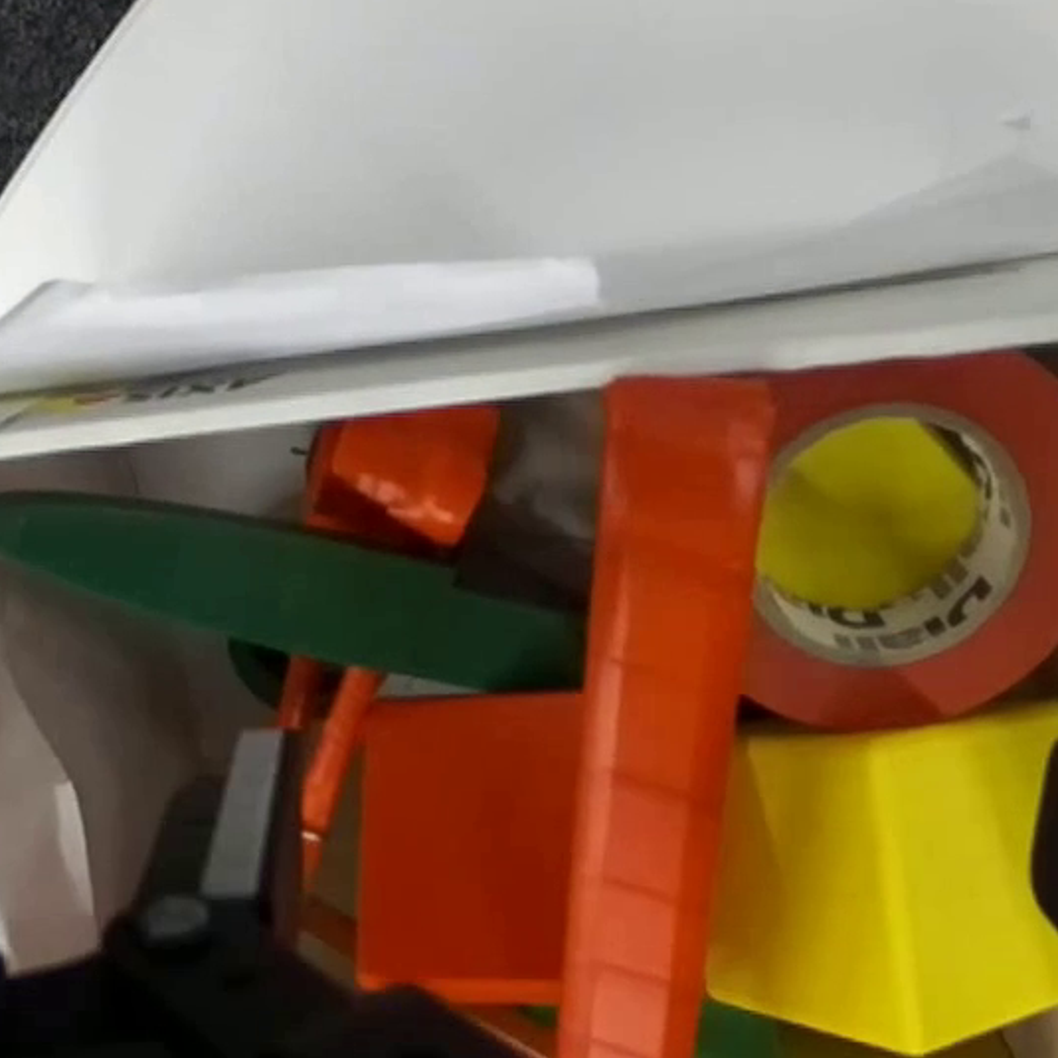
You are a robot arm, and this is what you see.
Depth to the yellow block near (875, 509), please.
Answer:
Approx. 22.2 centimetres.
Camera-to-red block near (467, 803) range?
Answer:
Approx. 22.8 centimetres.
